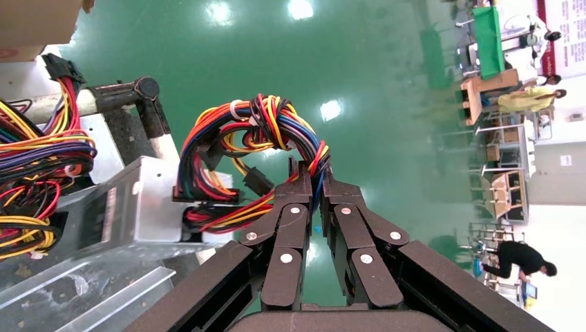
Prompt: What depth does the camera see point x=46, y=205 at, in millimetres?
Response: 208 mm.

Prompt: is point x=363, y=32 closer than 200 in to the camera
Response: Yep.

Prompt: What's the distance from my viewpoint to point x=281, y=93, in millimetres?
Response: 1890 mm.

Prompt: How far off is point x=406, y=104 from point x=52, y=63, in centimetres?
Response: 365.1 cm.

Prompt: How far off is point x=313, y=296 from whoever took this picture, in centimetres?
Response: 203.7 cm.

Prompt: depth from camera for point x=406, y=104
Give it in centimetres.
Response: 351.1 cm.

